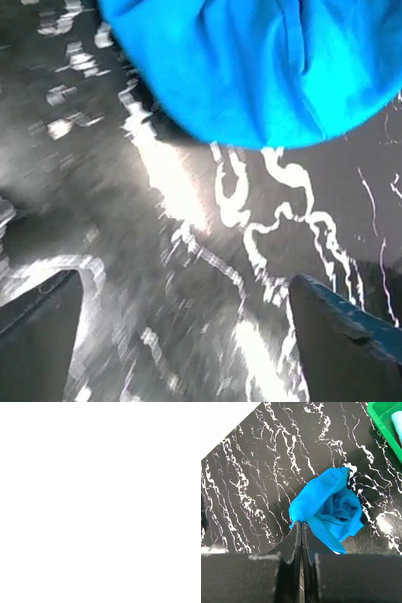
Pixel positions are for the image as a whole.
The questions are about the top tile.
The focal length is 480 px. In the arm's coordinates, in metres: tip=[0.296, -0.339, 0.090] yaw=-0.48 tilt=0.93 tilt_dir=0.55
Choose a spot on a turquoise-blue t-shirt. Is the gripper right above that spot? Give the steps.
Turquoise-blue t-shirt: pixel (287, 40)
Going straight down, the gripper lands at: (86, 254)
Error right in the image: about 0.062 m
Error up in the image: about 0.090 m
Image right, in the arm's axes = (cos(yaw), sin(yaw)) = (cos(-0.48), sin(-0.48)) = (0.887, -0.462)
Image up, in the arm's axes = (-sin(yaw), cos(yaw)) = (0.462, 0.887)
Move = error right * image right + error up * image up = 0.062 * (0.887, -0.462) + 0.090 * (0.462, 0.887) = (0.097, 0.051) m
New position = tip + move = (0.296, -0.339) + (0.097, 0.051) = (0.393, -0.288) m
Distance to move = sqrt(0.097^2 + 0.051^2) = 0.110 m
Lined up (within 0.02 m)? 0.110 >= 0.02, so no
